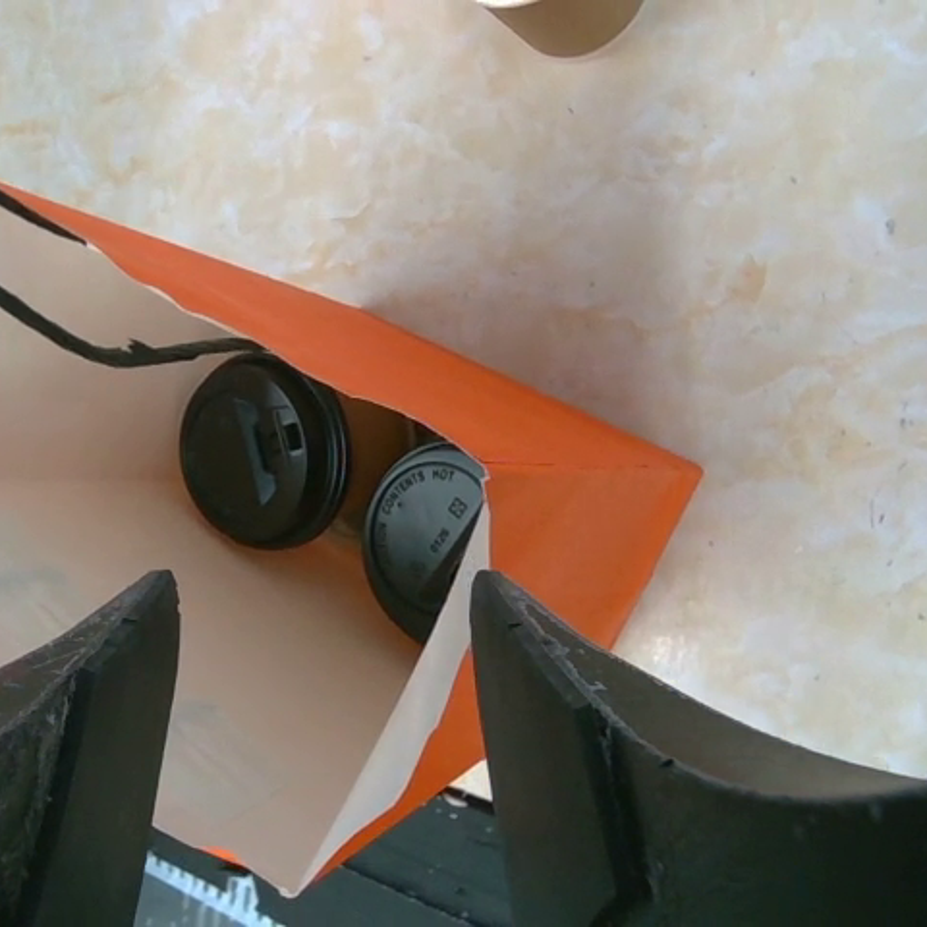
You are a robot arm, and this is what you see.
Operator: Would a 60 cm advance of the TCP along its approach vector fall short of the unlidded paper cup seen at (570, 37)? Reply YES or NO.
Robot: NO.
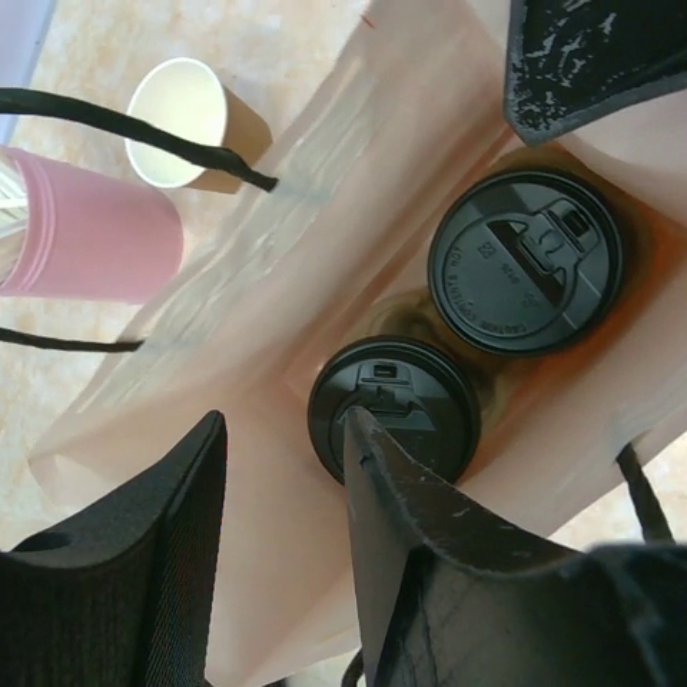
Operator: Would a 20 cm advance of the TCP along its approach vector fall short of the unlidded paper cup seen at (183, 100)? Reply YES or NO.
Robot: YES.
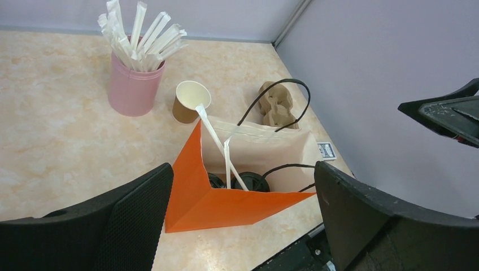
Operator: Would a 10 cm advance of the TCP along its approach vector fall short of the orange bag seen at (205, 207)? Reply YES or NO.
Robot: NO.
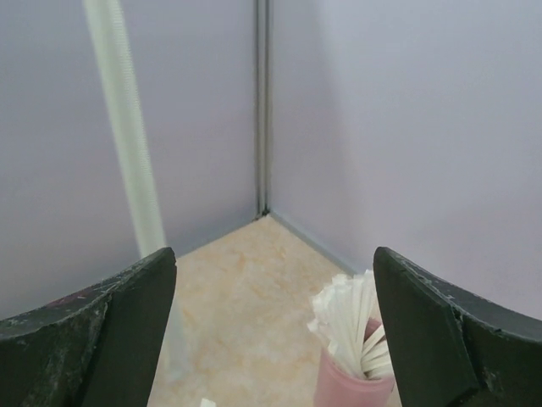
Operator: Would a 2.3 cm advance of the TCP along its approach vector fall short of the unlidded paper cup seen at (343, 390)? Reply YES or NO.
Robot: YES.
